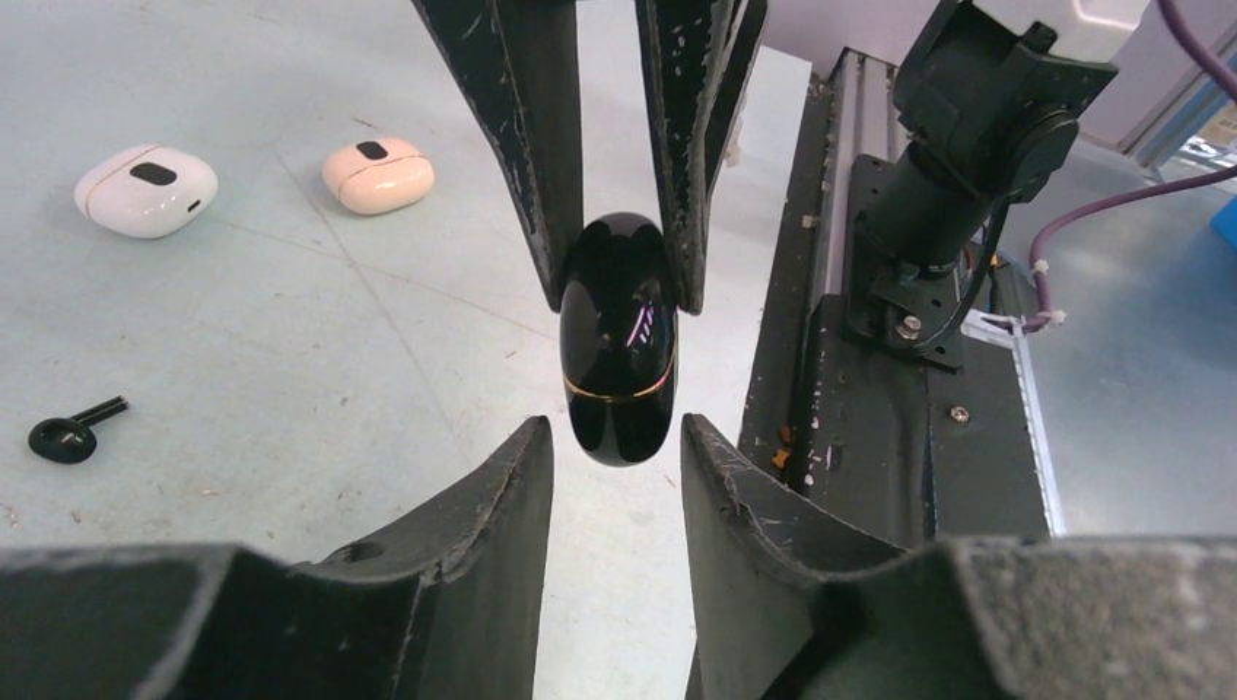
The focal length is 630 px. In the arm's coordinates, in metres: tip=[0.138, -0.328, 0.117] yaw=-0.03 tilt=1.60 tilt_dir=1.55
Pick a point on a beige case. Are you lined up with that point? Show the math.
Beige case: pixel (375, 185)
Going straight down, the gripper lands at: (556, 595)
Offset right in the image: about -0.111 m
Offset up in the image: about 0.194 m
Image right, in the arm's axes = (cos(yaw), sin(yaw)) = (cos(-0.03), sin(-0.03)) = (1.000, -0.030)
Image up, in the arm's axes = (-sin(yaw), cos(yaw)) = (0.030, 1.000)
Move = offset right * image right + offset up * image up = -0.111 * (1.000, -0.030) + 0.194 * (0.030, 1.000) = (-0.105, 0.197) m
New position = tip + move = (0.138, -0.328) + (-0.105, 0.197) = (0.033, -0.131) m
Length of the move = sqrt((-0.105)^2 + 0.197^2) = 0.223 m
Lined up (within 0.02 m)? 0.223 >= 0.02, so no
